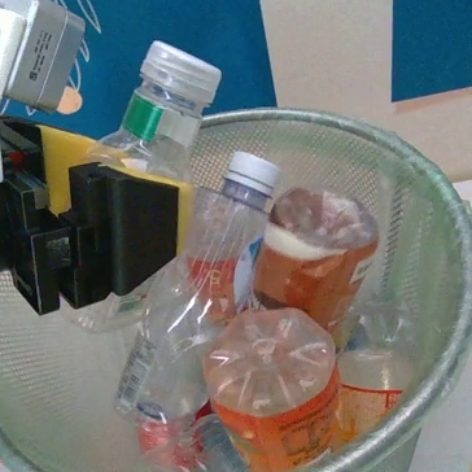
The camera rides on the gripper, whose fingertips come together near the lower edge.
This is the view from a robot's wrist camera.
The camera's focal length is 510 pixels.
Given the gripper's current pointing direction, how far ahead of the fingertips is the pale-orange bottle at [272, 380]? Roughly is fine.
11 cm forward.

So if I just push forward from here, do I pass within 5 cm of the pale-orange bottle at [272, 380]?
Nope

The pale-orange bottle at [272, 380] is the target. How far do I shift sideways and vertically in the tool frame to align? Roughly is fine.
2 cm right and 7 cm down.

